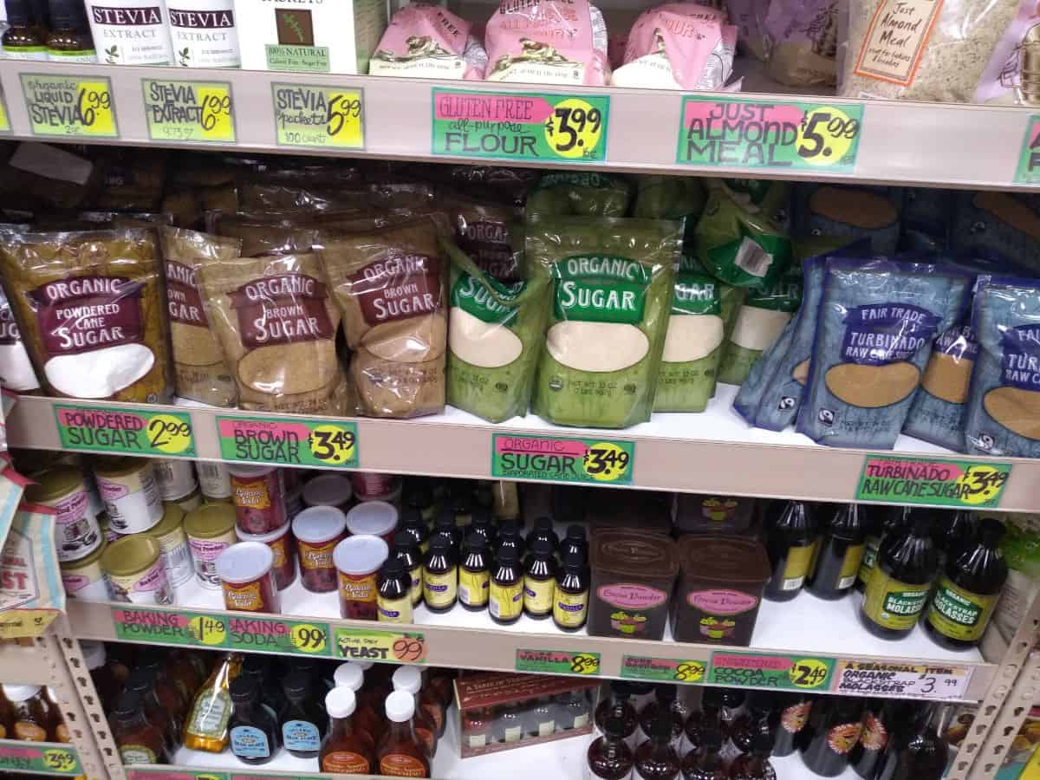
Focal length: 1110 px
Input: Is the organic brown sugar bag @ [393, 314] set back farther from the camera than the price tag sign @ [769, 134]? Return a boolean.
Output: true
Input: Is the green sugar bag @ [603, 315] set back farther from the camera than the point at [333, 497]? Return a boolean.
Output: false
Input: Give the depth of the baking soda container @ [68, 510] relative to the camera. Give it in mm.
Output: 1348mm
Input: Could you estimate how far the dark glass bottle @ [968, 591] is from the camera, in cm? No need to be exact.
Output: 133cm
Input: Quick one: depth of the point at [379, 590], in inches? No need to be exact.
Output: 54in
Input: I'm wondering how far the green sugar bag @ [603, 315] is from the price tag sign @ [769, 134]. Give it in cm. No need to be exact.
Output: 30cm
